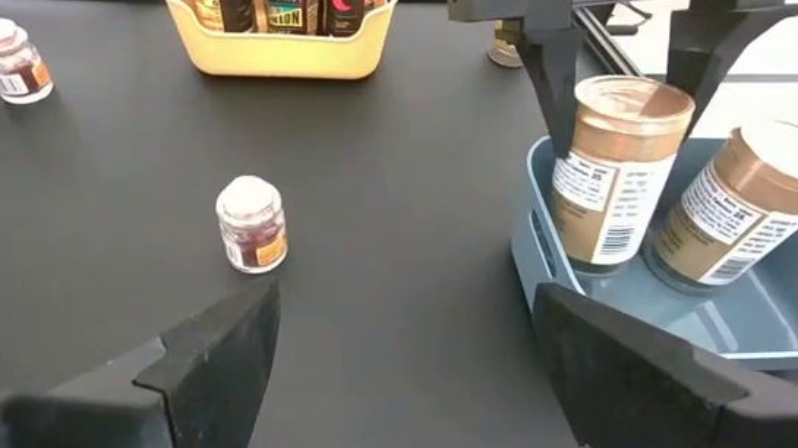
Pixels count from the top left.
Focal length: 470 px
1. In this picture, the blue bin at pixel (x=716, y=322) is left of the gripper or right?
right
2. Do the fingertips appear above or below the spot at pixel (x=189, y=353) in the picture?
above
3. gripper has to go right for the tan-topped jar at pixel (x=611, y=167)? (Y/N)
Y
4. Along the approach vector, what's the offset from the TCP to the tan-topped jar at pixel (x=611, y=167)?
149 millimetres
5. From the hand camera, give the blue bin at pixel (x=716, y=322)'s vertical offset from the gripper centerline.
122 millimetres down
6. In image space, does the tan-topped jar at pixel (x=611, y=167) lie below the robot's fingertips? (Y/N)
N
